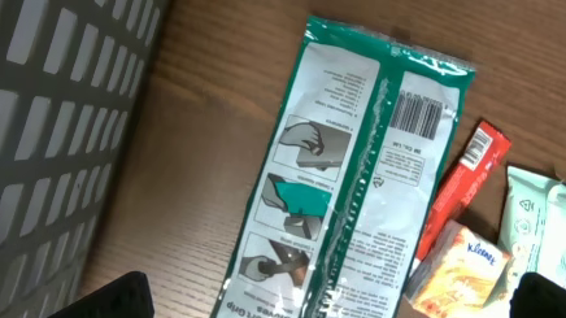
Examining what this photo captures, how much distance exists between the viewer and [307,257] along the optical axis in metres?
0.32

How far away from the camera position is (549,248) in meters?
0.31

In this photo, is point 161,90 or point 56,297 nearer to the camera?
point 56,297

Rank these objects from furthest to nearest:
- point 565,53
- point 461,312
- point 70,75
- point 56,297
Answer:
point 565,53 → point 461,312 → point 56,297 → point 70,75

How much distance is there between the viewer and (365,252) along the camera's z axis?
319 millimetres

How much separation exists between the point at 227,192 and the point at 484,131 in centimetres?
21.4

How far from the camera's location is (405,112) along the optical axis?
318mm

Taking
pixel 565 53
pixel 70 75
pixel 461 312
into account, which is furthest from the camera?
pixel 565 53

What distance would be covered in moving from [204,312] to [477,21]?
12.81 inches

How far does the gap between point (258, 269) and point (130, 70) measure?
0.17 meters

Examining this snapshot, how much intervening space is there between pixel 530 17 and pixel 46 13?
34.7 centimetres

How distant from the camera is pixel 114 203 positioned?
346 mm

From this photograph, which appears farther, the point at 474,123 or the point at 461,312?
the point at 474,123

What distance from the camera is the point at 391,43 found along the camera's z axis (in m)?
0.32

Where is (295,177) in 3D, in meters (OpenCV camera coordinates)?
(0.010, 0.014, 0.322)

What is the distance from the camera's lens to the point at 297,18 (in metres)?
0.34

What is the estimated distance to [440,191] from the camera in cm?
32.7

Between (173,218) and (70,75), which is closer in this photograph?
(70,75)

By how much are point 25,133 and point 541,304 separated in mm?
181

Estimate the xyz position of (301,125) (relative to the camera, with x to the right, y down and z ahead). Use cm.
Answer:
(1.5, -2.6, 32.2)

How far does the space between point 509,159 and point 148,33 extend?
0.29m

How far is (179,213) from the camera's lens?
1.130ft

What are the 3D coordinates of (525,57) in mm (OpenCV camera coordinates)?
(205, -86, 333)
